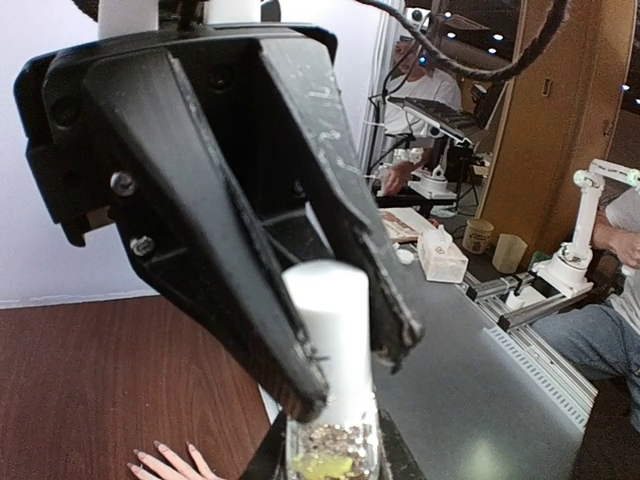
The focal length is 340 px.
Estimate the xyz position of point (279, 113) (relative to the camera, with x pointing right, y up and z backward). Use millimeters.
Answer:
(-10, 29, -66)

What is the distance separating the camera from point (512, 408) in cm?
46.0

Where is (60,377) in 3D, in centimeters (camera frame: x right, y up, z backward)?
(-43.2, -20.4, -39.7)

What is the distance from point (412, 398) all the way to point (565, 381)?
334 millimetres

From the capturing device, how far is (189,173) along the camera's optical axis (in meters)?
0.05

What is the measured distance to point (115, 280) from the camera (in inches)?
23.90

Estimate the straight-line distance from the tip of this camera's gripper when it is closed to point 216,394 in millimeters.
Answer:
419

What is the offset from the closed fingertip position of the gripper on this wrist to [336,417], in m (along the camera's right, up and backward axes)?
(0.000, 0.020, 0.032)

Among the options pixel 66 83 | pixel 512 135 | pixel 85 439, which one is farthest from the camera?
pixel 512 135

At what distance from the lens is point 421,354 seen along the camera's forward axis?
56.4 centimetres

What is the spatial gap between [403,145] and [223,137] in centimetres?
70.9

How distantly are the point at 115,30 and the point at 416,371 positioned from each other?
56.9 centimetres

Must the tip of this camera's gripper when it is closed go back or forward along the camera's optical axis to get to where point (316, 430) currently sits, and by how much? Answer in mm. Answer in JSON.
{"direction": "back", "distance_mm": 30}

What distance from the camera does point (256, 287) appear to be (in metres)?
0.05

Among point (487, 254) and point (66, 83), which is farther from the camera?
point (487, 254)

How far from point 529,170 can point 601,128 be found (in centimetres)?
76.0

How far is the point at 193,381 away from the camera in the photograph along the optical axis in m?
0.46

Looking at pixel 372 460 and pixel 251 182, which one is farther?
pixel 251 182

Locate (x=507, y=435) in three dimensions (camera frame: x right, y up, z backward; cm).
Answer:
(27.5, -28.4, -41.5)

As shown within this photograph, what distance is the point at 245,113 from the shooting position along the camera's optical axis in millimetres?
78

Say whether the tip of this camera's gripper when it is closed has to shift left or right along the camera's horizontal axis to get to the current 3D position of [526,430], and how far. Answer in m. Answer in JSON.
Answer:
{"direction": "right", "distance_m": 0.314}

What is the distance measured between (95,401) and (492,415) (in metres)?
0.61

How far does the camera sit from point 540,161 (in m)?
2.28

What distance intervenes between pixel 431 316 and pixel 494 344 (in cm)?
14.4

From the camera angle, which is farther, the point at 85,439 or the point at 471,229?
the point at 471,229

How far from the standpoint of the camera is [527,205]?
2.44m

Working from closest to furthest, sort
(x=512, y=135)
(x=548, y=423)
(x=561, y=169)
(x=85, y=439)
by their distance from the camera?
(x=85, y=439)
(x=548, y=423)
(x=561, y=169)
(x=512, y=135)
